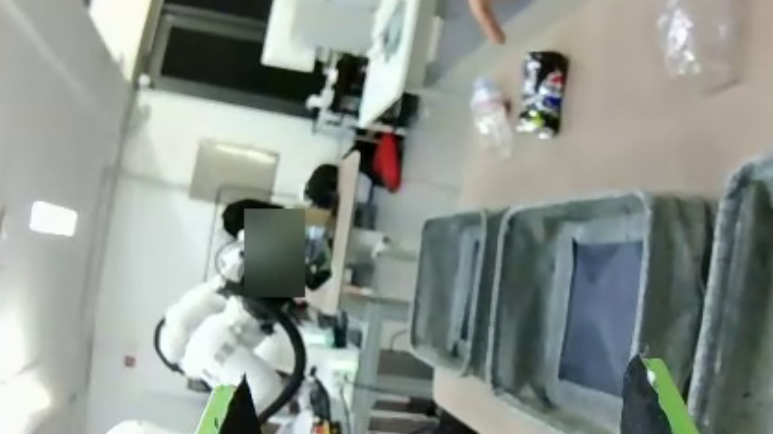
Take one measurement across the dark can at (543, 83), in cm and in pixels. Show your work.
True span ≈ 11.2 cm
Edges: (537, 135), (547, 52)
Apparent span = √((547 - 537)² + (135 - 52)²) = 84 px
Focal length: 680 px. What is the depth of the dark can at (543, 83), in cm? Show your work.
Depth = focal length × true span / apparent span = 680 × 11.2 / 84 = 90.7 cm
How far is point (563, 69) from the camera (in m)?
0.87
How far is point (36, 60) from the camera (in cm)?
336.9
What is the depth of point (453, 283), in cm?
110.2
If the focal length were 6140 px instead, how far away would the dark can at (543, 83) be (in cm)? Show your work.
Depth = focal length × true span / apparent span = 6140 × 11.2 / 84 = 818.7 cm
